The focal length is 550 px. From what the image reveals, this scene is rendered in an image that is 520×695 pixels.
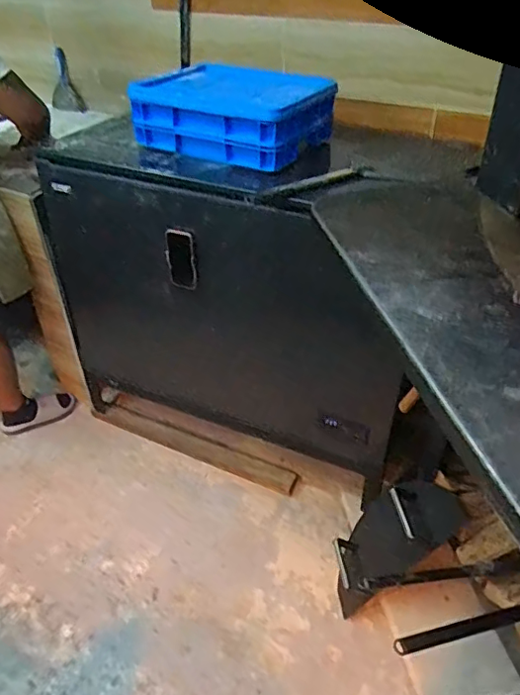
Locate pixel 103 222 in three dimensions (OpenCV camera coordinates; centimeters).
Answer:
(-48.8, -38.9, 170.6)

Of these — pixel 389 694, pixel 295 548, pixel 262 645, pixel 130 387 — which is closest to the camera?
pixel 389 694

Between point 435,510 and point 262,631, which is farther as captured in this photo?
point 262,631

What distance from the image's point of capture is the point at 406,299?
2.323 feet

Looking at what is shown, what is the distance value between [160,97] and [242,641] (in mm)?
1475

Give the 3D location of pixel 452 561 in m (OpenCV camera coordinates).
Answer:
(0.460, 0.512, 1.312)

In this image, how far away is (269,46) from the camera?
1.76 metres

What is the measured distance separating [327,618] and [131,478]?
798 mm

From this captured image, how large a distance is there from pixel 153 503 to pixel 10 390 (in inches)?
29.17

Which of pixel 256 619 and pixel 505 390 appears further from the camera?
pixel 256 619

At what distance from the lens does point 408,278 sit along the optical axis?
0.74 metres

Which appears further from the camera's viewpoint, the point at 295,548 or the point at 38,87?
the point at 38,87

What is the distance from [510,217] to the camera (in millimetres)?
872

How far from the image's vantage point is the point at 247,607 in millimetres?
1565

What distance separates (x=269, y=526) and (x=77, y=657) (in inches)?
25.60

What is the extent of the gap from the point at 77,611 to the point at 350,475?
92.0 centimetres

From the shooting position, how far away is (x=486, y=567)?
4.069 feet

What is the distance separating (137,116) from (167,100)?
0.09 m

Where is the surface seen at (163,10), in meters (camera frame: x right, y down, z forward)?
(-0.344, -1.202, 1.957)

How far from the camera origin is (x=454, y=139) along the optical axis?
1.63 m

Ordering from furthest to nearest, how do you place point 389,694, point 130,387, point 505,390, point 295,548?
point 130,387
point 295,548
point 389,694
point 505,390

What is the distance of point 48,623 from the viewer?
153.7 centimetres

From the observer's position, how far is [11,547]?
1.71 metres
